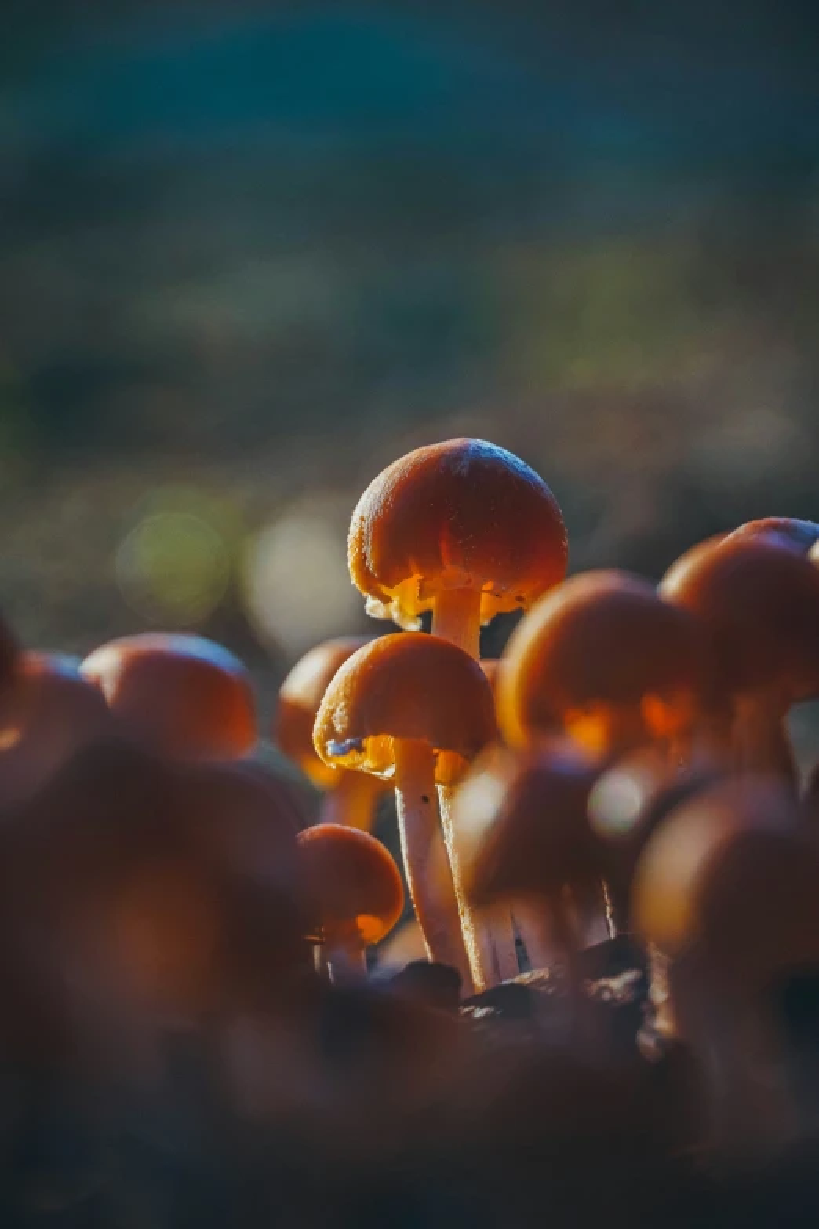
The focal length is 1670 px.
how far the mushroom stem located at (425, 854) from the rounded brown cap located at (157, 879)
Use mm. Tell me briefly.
Around 68 mm, point to point.
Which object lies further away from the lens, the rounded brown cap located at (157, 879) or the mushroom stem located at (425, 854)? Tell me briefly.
The mushroom stem.
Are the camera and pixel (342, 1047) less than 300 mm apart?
Yes.
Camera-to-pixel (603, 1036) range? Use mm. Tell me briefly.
Approximately 145 mm.
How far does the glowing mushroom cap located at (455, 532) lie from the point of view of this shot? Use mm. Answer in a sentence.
It's roughly 191 mm from the lens.
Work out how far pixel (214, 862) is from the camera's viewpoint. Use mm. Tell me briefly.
137 mm or so.
